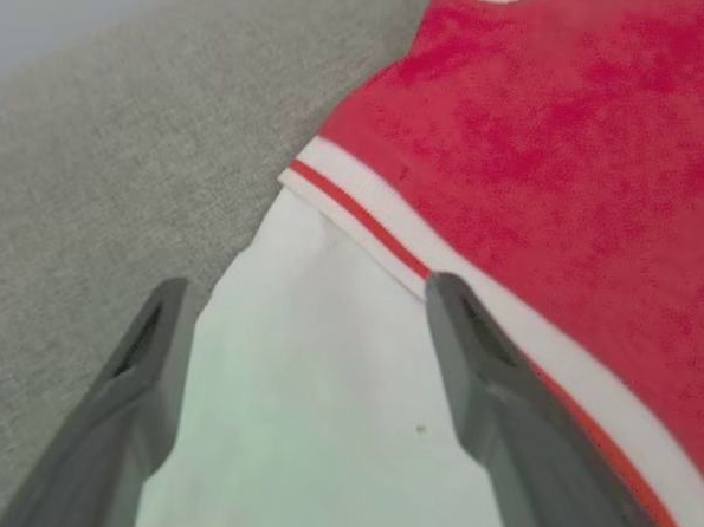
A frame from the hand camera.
distance from camera to the white sleeve panel at (318, 456) - 17.2 centimeters
depth to point (426, 183) - 19.6 centimeters
point (386, 59) depth estimate - 22.4 centimeters
camera depth of point (57, 474) - 6.7 centimeters
estimated depth of point (417, 134) - 19.9 centimeters
